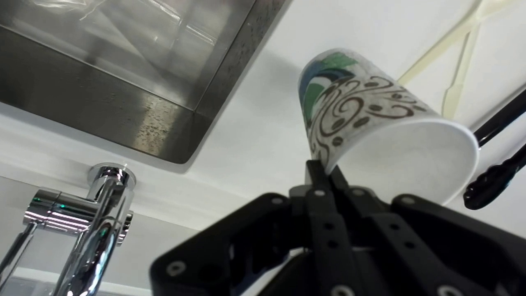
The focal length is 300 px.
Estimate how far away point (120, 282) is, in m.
0.344
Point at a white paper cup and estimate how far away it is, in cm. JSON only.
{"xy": [370, 128], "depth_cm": 14.0}
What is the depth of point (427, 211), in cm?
11.3
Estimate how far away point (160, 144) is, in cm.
41.6
